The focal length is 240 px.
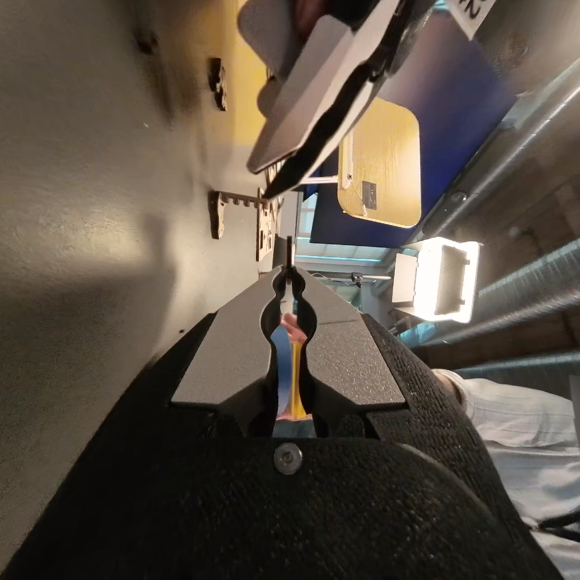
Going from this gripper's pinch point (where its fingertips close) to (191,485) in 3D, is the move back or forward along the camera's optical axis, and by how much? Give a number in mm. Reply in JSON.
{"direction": "back", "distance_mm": 107}

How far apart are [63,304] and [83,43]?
5.4 cm

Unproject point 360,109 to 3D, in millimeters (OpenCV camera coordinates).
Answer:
(47, -121, 164)

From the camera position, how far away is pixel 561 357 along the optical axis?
6.192ft

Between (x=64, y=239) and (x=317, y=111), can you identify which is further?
(x=317, y=111)

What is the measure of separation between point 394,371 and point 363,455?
2.9cm

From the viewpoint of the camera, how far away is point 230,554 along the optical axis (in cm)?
3.9

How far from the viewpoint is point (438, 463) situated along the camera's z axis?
0.05 m

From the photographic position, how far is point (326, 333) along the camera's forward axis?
3.43 inches

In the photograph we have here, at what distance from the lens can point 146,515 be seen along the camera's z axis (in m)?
0.04

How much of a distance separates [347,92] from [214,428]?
180 millimetres

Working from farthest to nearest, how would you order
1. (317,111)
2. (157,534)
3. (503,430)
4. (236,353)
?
1. (503,430)
2. (317,111)
3. (236,353)
4. (157,534)

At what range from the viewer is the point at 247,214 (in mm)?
241

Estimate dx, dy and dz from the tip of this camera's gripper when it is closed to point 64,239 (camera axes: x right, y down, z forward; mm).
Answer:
(-45, 3, -105)

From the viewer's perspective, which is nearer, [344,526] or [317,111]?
[344,526]

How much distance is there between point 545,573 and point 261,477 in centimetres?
4.9

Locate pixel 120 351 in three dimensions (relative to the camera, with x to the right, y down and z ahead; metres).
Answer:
(-0.047, 0.017, 0.067)

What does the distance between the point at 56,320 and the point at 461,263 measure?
2.421 feet

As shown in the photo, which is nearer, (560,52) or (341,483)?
(341,483)

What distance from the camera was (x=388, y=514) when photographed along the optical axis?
4.3cm

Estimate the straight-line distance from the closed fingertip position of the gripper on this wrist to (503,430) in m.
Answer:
0.58

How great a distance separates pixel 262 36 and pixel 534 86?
145 mm

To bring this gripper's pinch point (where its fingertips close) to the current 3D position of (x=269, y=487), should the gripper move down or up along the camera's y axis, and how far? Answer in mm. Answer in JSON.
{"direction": "down", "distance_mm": 51}

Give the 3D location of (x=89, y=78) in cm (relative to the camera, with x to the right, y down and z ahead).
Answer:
(-4.3, -4.5, 5.2)

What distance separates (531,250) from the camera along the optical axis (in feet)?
9.05

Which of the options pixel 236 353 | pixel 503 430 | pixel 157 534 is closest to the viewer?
pixel 157 534

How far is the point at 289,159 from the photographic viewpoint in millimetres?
146
